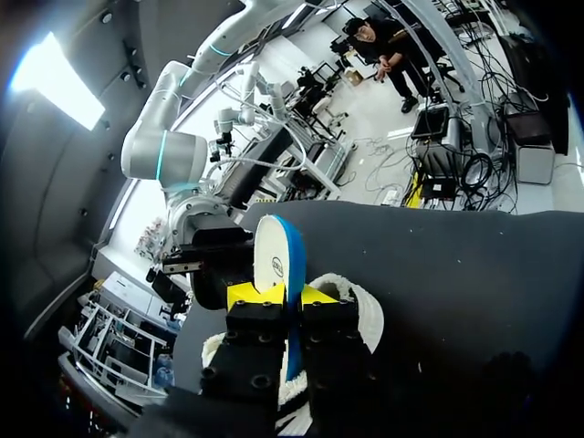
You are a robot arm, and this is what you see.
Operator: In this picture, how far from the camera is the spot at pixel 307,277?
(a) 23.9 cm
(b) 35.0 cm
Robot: (a) 23.9 cm
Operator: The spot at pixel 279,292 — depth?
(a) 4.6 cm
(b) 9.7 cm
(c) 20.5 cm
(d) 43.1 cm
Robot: (b) 9.7 cm
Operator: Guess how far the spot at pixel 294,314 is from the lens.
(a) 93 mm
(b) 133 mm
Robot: (a) 93 mm
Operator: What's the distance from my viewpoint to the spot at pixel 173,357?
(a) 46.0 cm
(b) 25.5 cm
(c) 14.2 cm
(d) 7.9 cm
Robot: (a) 46.0 cm
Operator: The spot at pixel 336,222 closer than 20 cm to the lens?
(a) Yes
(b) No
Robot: (b) No
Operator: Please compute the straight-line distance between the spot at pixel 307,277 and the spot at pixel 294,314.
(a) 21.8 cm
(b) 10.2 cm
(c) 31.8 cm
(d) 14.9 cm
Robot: (d) 14.9 cm
